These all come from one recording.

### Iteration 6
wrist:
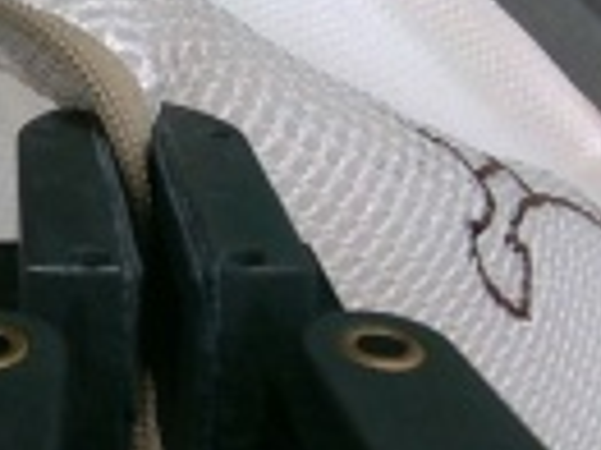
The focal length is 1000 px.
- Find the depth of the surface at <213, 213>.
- 3.4 inches.
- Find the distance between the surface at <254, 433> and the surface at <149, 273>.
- 0.8 inches.
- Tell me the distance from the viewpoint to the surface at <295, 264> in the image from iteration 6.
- 3.2 inches.
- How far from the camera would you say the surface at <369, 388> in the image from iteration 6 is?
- 2.8 inches.

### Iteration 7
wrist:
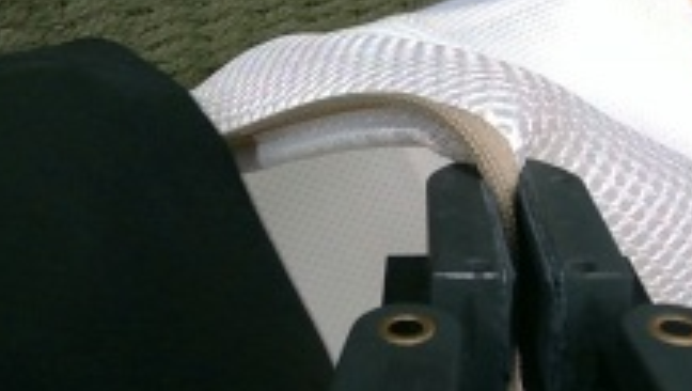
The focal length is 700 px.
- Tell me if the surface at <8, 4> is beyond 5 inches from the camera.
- Yep.

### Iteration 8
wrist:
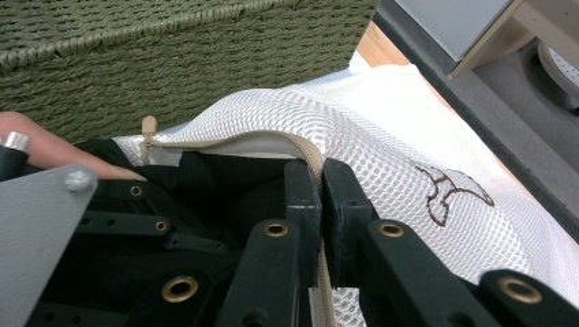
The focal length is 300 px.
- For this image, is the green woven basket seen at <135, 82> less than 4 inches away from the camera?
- Nope.

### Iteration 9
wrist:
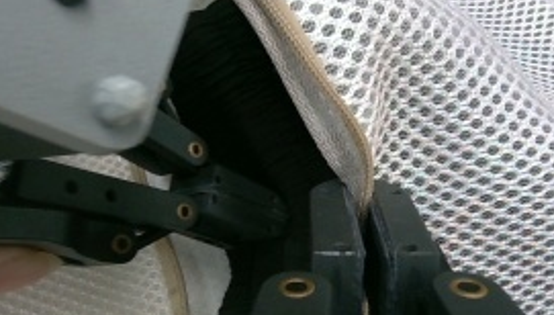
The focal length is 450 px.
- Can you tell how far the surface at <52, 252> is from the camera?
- 4.4 inches.
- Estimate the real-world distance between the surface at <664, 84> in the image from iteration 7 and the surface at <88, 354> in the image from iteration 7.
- 13.4 inches.
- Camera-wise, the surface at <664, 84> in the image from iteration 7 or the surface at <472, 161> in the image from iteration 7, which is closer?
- The surface at <472, 161> in the image from iteration 7.

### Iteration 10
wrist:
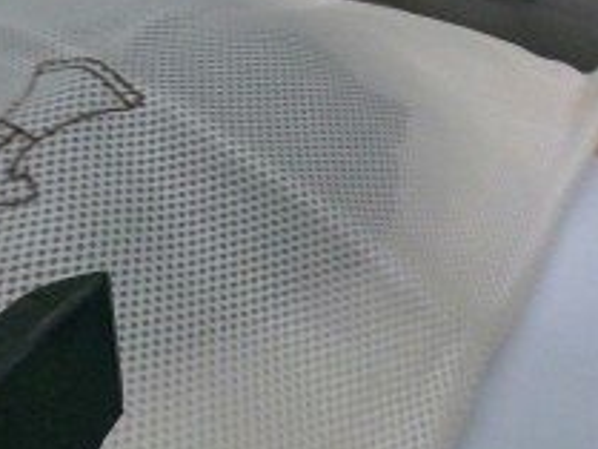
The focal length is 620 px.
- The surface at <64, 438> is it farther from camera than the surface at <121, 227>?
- Nope.
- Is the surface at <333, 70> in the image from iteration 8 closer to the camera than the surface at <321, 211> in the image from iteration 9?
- Nope.
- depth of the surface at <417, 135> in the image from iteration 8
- 13.8 inches.
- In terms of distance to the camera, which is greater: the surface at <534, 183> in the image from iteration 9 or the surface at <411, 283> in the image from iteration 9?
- The surface at <534, 183> in the image from iteration 9.
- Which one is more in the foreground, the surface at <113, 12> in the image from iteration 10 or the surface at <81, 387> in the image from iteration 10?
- The surface at <81, 387> in the image from iteration 10.
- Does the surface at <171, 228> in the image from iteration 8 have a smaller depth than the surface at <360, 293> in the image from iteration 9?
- Nope.
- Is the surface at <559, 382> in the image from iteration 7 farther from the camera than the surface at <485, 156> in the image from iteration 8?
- Nope.
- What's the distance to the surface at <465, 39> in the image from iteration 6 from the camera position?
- 16.0 inches.
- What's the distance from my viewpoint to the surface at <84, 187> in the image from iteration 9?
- 4.6 inches.
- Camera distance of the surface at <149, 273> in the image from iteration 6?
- 3.8 inches.
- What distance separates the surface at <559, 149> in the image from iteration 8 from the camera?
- 49.8 inches.
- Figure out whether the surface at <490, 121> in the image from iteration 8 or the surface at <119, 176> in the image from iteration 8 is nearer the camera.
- The surface at <119, 176> in the image from iteration 8.
